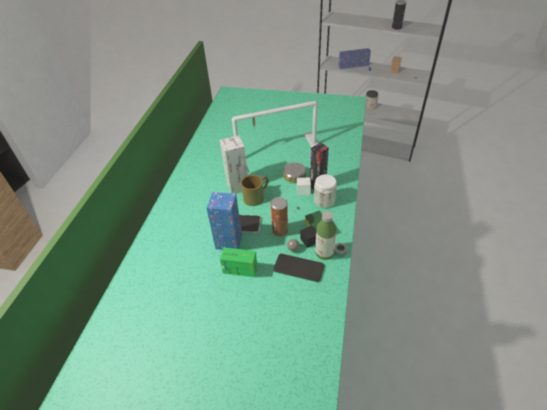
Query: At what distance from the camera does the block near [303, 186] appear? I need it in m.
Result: 1.45
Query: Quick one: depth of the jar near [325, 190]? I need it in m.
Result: 1.37
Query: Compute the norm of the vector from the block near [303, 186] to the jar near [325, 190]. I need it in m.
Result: 0.10
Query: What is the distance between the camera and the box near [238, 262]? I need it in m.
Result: 1.20
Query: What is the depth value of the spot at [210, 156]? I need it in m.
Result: 1.65
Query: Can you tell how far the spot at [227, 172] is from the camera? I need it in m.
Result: 1.43
